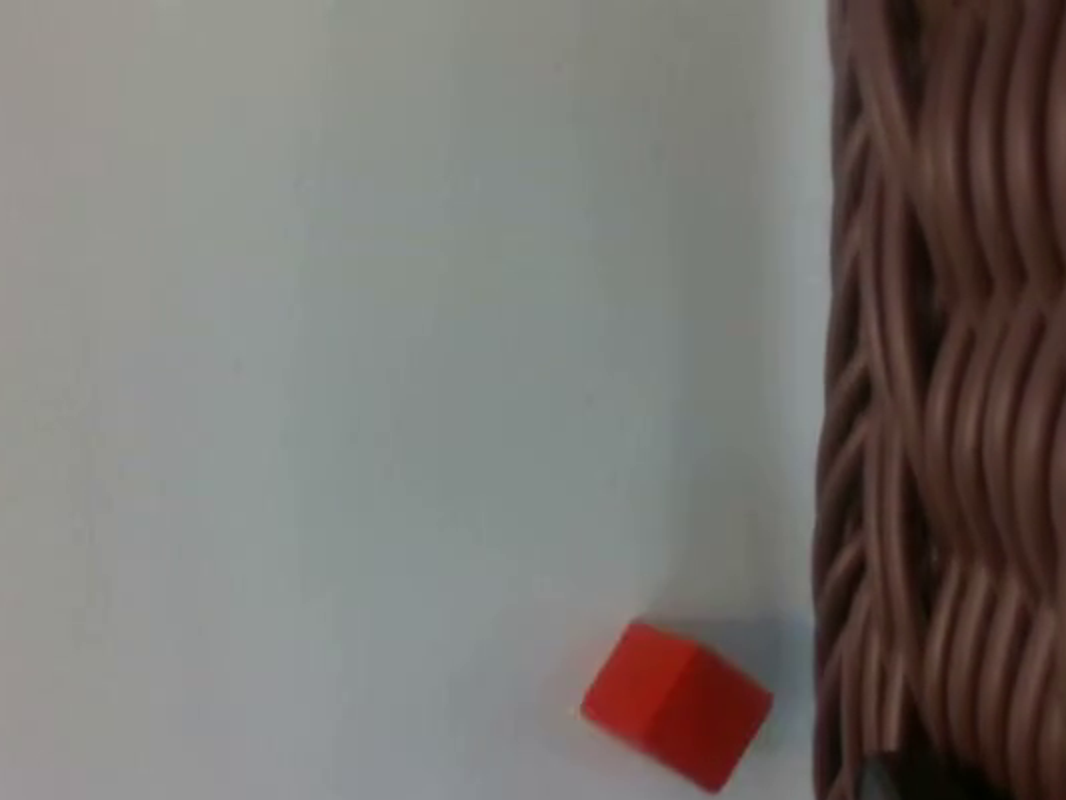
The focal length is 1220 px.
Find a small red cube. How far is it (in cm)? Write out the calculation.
Location: (673, 705)
Edges: (607, 659), (749, 744)
Apparent span = √((749 - 607)² + (744 - 659)²) = 165 px
Physical span ≈ 4.2 cm
Depth = focal length · physical span / apparent span = 1220 · 4.2 / 165 = 31.1 cm
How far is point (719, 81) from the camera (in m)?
0.330
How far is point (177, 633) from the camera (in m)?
0.278
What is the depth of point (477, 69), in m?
0.299
